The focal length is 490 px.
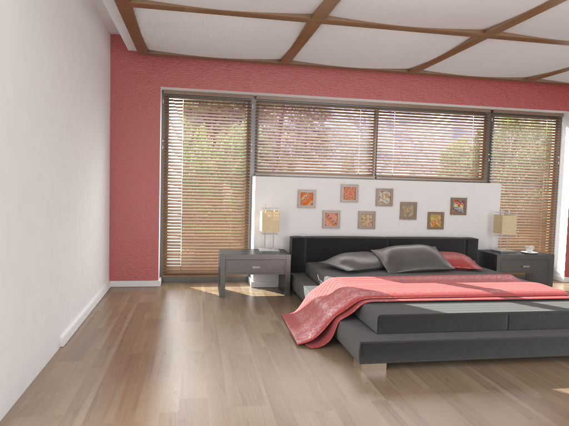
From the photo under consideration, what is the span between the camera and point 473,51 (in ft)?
14.5

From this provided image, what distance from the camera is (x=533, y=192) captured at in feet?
20.5

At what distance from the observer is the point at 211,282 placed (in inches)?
218

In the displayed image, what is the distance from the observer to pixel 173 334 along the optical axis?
3624mm

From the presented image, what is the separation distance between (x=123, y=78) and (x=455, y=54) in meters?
3.27

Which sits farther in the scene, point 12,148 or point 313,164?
point 313,164

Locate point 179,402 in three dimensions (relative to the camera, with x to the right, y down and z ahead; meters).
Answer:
(-0.54, 0.97, 2.52)

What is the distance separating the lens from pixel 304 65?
5.10m

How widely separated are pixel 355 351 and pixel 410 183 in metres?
2.98

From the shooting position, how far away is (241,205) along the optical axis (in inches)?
218

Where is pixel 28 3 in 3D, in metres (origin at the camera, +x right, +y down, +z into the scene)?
(-1.33, -1.10, 2.57)

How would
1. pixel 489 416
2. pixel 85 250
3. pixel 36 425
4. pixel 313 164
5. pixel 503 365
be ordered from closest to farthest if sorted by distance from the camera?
1. pixel 36 425
2. pixel 489 416
3. pixel 503 365
4. pixel 85 250
5. pixel 313 164

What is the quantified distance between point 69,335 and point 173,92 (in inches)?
112

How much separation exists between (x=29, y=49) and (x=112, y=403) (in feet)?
6.21

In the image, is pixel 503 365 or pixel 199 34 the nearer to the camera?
pixel 503 365

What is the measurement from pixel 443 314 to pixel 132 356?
203 centimetres

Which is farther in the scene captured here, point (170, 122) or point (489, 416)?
point (170, 122)

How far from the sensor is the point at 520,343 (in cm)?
317

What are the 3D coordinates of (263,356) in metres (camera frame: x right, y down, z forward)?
(-0.14, 0.94, 3.22)

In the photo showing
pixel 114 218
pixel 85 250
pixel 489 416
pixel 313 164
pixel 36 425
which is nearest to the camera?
pixel 36 425

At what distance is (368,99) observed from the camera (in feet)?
18.2

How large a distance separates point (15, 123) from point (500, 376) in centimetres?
305

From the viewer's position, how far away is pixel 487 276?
4413 millimetres
